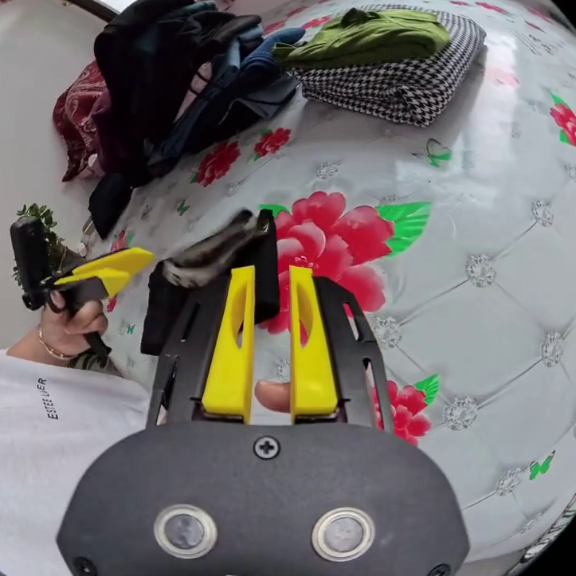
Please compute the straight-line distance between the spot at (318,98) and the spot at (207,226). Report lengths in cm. 42.6cm
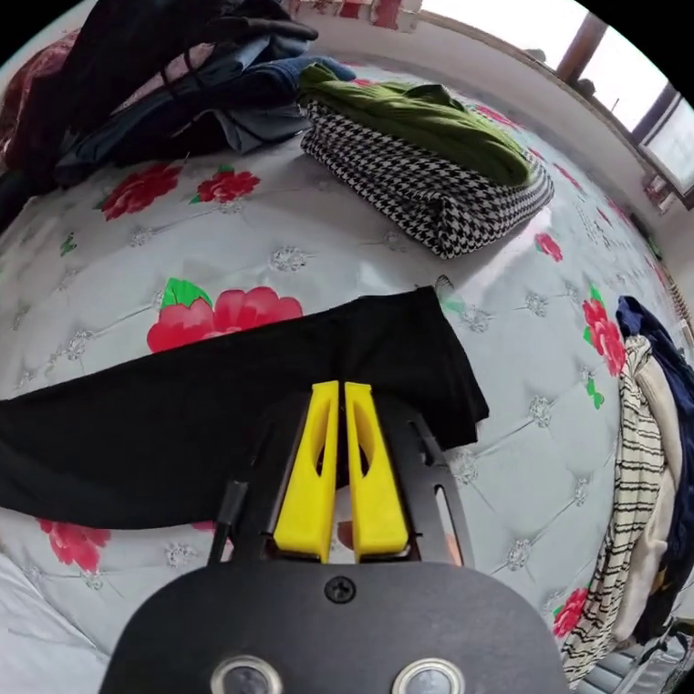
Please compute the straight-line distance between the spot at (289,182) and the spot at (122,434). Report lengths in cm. 42.3cm
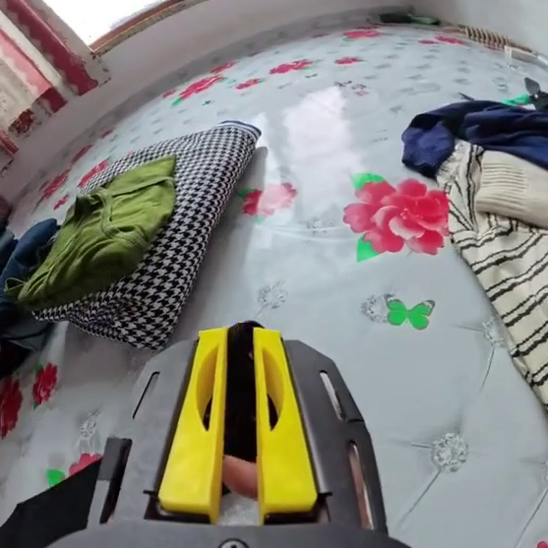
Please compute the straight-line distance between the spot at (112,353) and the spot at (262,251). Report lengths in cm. 31.8cm
